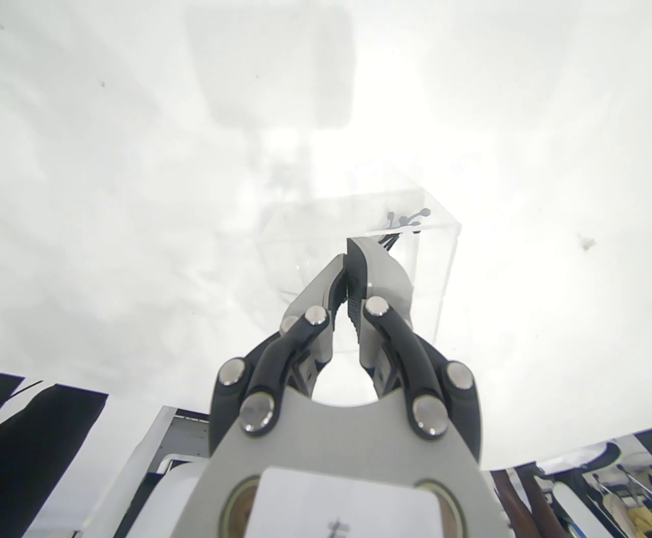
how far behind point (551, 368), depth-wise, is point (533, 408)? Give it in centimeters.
Looks like 5.9cm.

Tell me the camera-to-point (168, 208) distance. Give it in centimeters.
Looks like 13.4cm.

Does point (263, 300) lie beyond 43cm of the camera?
no

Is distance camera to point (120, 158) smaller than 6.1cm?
no

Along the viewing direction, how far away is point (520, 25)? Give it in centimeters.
Somewhere near 9.5cm.

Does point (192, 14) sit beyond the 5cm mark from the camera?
yes

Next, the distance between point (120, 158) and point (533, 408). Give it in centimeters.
Looks like 49.7cm.

